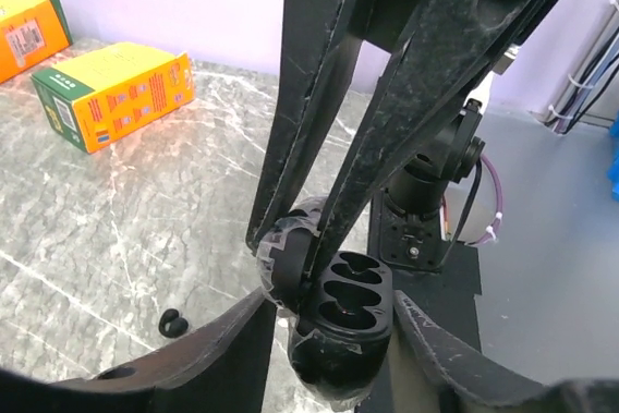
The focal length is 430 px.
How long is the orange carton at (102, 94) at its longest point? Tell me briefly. Maybe 17.5 cm.
